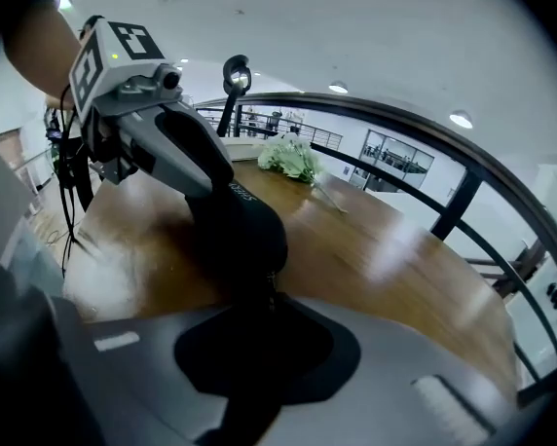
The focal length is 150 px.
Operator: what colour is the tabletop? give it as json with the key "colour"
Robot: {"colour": "brown"}
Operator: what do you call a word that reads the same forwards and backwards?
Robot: a word that reads the same both ways is called a palindrome.
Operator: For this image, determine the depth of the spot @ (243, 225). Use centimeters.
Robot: 11.4 cm.
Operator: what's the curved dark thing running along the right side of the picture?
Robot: a metal railing
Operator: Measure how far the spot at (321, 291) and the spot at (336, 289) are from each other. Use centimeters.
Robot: 1.6 cm.
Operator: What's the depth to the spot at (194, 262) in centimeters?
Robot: 12.4 cm.
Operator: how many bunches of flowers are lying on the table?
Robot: just one
